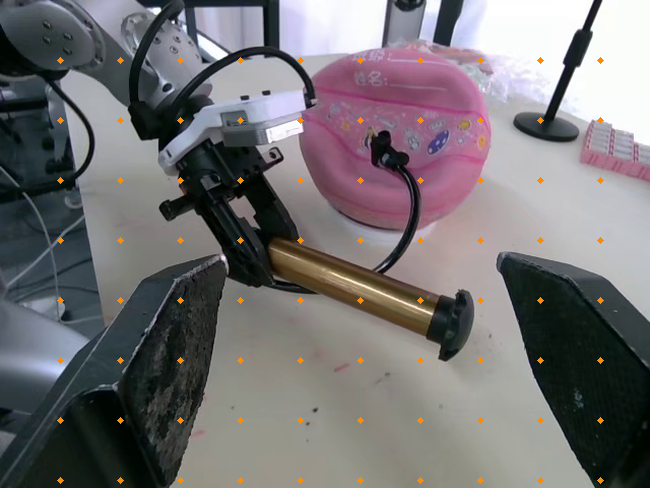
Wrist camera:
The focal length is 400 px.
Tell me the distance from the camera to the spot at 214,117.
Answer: The depth is 236 mm.
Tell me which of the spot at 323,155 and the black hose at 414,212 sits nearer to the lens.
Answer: The black hose at 414,212 is closer to the camera.
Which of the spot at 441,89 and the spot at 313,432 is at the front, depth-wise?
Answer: The spot at 313,432 is the nearer one.
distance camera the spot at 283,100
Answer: It's roughly 234 mm from the lens.
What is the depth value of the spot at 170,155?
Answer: Maybe 257 mm.
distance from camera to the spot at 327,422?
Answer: Somewhere near 230 mm.
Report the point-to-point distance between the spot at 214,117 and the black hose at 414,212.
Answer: 150 mm
